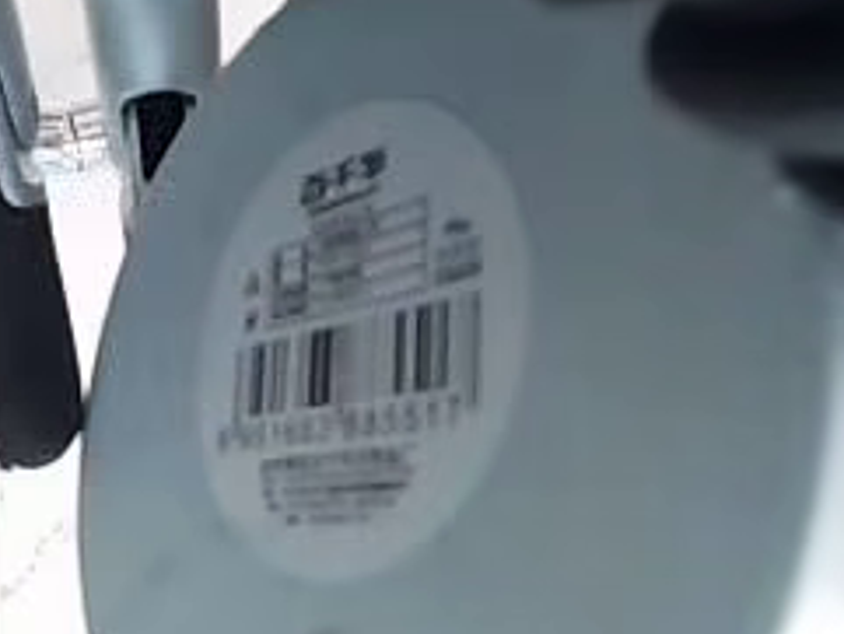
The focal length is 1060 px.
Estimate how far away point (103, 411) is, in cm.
13.2
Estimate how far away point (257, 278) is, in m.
0.110
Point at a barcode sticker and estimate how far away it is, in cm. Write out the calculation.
Pixel: (369, 306)
Edge pixels: (320, 575), (409, 103)
Span in the image = sqrt((409 - 320)**2 + (575 - 103)**2) = 480 px
Real span ~ 4.4 cm
Distance from the camera = focal length * real span / span in the image = 1060 * 4.4 / 480 = 9.7 cm
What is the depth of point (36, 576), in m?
0.873
